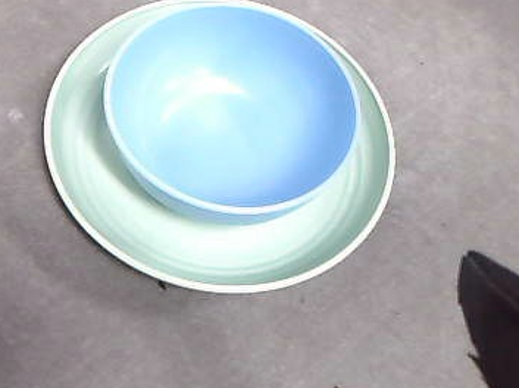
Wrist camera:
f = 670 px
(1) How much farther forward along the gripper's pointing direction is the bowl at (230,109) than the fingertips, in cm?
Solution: 28.5 cm
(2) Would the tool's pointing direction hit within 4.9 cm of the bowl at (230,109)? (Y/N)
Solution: N
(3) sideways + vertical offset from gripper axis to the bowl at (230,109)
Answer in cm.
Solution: right: 0.8 cm, down: 7.2 cm
